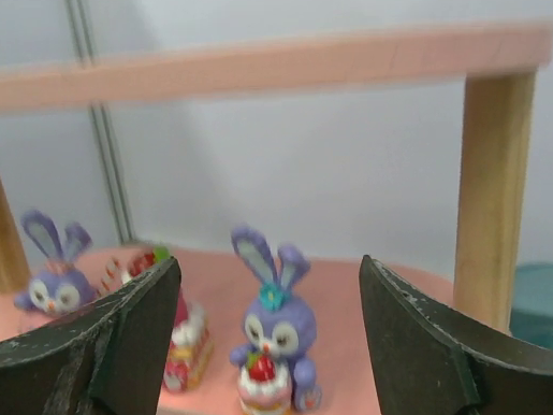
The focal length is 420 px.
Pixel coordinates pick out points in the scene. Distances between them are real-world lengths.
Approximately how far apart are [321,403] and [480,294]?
0.101m

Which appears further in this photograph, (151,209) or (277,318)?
(151,209)

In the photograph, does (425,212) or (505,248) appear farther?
(425,212)

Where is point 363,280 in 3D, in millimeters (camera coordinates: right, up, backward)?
(30, -25, -145)

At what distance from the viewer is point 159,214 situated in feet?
3.123

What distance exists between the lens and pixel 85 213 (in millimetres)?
918

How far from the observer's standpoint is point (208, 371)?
0.234 meters

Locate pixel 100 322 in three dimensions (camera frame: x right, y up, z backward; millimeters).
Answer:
(-37, -24, -89)

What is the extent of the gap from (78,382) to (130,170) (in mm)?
933

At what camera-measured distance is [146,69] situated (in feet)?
0.506

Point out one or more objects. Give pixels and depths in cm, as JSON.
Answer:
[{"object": "cake", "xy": [265, 397], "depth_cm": 18.8}]

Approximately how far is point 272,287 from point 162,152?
0.744 m

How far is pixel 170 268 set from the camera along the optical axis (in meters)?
0.135

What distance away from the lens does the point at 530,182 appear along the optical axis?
0.566 metres

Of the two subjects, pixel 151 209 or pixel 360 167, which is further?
pixel 151 209

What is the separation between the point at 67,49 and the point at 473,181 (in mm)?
884

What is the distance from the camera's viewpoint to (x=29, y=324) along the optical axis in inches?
9.92

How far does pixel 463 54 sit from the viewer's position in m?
0.135
